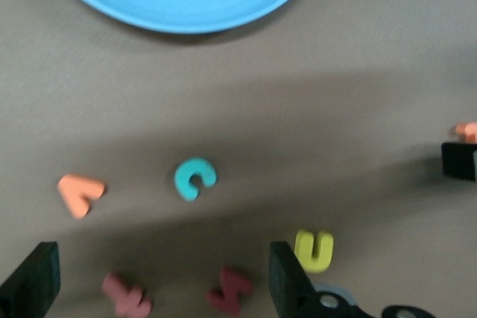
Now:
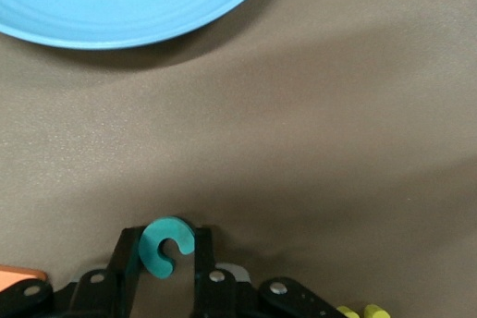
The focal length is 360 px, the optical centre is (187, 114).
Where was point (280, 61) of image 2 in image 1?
[283, 55]
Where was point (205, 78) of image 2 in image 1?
[227, 59]
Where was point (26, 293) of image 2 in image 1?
on the gripper
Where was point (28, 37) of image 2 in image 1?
[111, 11]
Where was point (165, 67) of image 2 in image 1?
[199, 45]
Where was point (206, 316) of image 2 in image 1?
on the gripper
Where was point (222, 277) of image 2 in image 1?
on the gripper
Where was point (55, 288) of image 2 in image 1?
on the gripper
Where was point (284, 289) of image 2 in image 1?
on the gripper
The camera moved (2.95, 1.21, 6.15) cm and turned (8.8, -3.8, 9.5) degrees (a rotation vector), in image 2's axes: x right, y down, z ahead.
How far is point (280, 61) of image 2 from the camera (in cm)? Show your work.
Match in image 1: (283, 55)
Lens distortion: small
Without the rotation = (283, 55) rotated by (-8.8, 3.8, -9.5) degrees = (301, 93)
Disparity in y = 93 - 61 = 32 px
Pixels from centre = 93 - 114 = -21 px
Depth = (focal length × move down - pixels from centre × move ahead) / disparity = (360 × 1.21 - (-21) × 6.15) / 32 = (435.6 - (-129.15)) / 32 = 564.75 / 32 = 17.6 cm
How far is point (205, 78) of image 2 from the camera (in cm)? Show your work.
Match in image 1: (227, 59)
Lens distortion: small
Without the rotation = (227, 59) rotated by (-8.8, 3.8, -9.5) degrees = (246, 106)
Disparity in x = 246 - 205 = 41 px
Pixels from centre = 246 - 187 = 59 px
Depth = (focal length × move right - pixels from centre × move ahead) / disparity = (360 × 2.95 - 59 × 6.15) / 41 = (1062 - 362.85) / 41 = 699.15 / 41 = 17.1 cm
